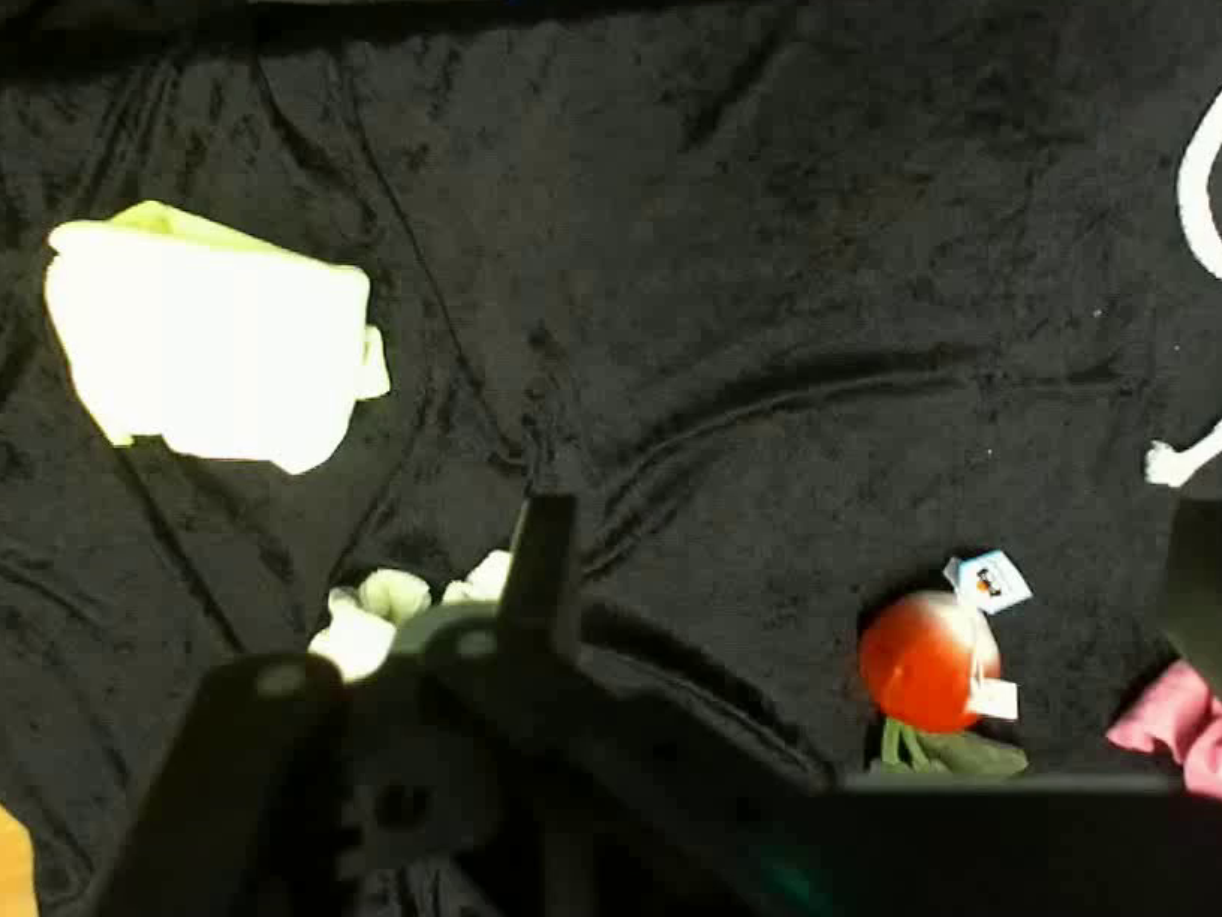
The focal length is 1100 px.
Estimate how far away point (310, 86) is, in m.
0.546
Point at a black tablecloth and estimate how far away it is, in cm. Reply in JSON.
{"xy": [830, 213], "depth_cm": 58.5}
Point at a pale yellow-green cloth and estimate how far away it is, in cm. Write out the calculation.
Pixel: (210, 340)
Endpoints: (47, 310), (386, 364)
Apparent size = √((386 - 47)² + (364 - 310)²) = 343 px
Physical size ≈ 17.0 cm
Distance = focal length · physical size / apparent size = 1100 · 17.0 / 343 = 54.5 cm
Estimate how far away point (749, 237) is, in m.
0.587
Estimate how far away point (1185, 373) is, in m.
0.624
